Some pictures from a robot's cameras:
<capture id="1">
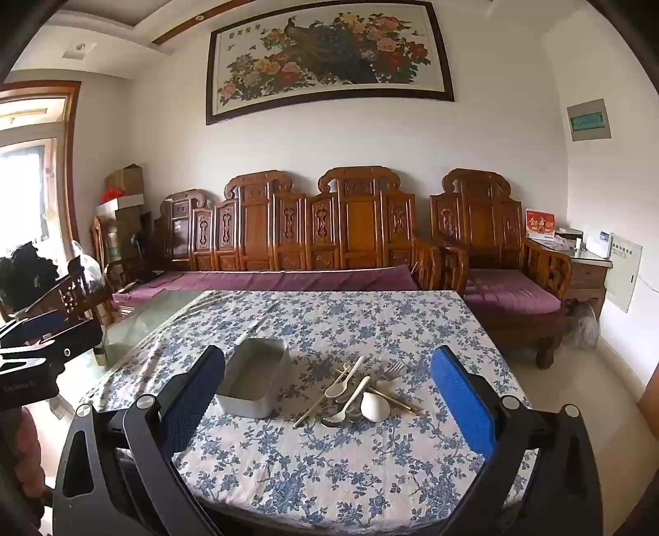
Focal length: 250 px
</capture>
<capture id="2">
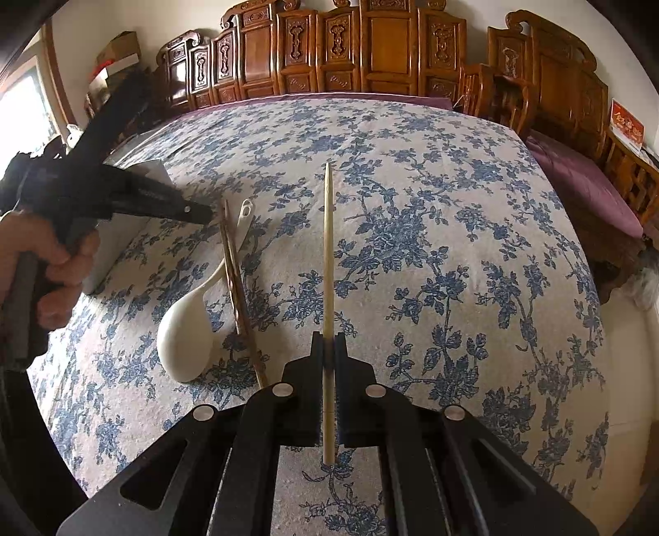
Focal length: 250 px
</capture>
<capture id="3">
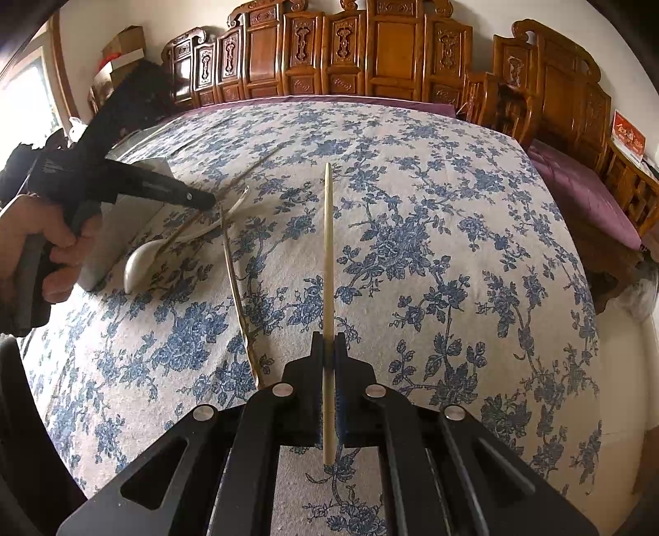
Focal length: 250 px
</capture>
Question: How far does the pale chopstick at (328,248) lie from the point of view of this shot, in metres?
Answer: around 0.159 metres

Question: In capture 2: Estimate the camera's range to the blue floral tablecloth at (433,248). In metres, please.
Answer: around 0.199 metres

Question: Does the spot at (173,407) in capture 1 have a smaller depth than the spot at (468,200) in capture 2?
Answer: yes

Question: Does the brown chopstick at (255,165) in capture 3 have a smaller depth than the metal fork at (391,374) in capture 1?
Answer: yes

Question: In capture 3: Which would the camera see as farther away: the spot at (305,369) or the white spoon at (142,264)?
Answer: the white spoon at (142,264)

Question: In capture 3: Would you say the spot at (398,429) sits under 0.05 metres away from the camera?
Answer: no

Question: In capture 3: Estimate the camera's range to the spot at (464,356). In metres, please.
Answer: around 0.149 metres

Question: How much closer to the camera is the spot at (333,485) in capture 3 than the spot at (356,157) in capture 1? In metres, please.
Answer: 1.411 metres

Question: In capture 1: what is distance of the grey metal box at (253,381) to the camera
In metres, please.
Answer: around 0.528 metres

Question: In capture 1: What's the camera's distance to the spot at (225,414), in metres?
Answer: around 0.430 metres

